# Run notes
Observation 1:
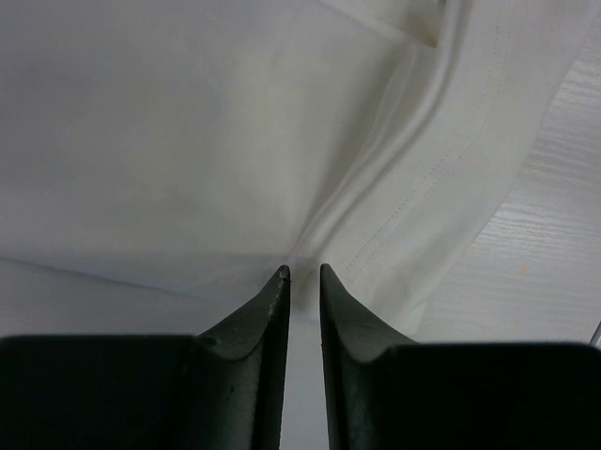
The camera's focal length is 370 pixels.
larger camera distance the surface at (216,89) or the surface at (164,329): surface at (164,329)
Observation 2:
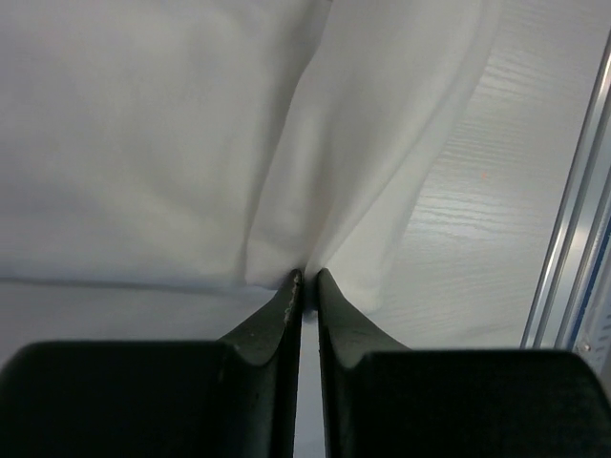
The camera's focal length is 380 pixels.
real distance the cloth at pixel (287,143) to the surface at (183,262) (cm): 7
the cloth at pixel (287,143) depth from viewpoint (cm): 16
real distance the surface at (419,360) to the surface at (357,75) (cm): 15
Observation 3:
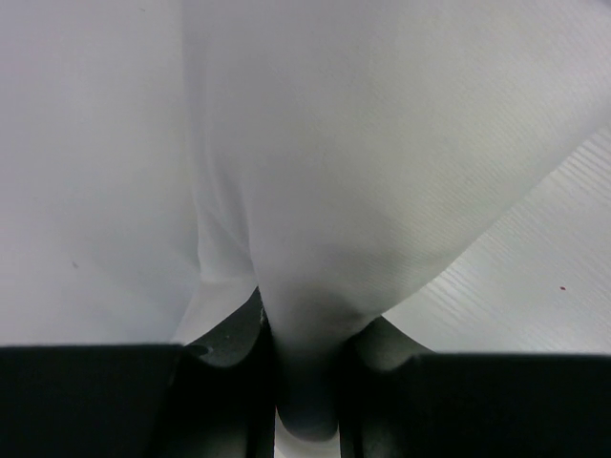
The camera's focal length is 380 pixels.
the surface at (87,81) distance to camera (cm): 25
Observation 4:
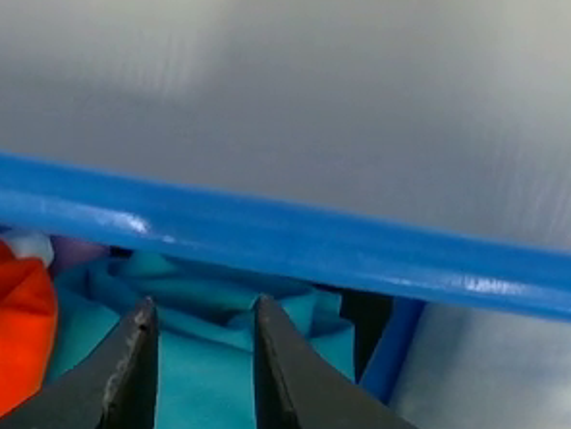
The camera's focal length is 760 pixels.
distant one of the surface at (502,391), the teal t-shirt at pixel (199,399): surface at (502,391)
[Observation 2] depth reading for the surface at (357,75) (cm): 16
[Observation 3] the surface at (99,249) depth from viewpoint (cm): 29
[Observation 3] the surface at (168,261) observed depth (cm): 28
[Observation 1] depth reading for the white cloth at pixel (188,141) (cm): 13
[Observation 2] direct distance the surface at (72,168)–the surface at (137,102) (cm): 3
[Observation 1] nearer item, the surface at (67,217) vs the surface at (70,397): surface at (70,397)
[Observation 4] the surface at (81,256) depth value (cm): 25
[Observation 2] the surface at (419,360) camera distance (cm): 3
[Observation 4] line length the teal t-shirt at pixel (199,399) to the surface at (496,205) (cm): 15
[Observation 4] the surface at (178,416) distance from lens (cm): 23
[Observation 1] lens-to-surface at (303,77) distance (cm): 13
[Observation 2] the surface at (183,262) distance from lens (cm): 15
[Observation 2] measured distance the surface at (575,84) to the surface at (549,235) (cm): 10
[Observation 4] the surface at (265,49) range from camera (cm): 30
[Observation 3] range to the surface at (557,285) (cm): 25
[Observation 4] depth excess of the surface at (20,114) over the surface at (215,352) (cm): 7
